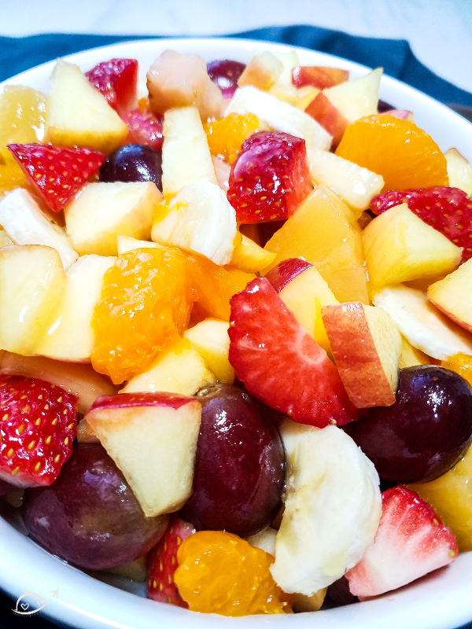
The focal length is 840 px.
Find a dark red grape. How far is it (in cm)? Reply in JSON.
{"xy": [235, 465], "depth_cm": 13.9}
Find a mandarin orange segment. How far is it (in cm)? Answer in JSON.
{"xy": [140, 311], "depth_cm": 14.6}
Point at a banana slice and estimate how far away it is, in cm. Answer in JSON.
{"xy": [324, 507], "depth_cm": 13.9}
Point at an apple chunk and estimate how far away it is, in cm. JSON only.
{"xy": [150, 443], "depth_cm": 13.7}
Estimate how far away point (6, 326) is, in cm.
14.4
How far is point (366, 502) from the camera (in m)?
0.136
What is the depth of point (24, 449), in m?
0.138
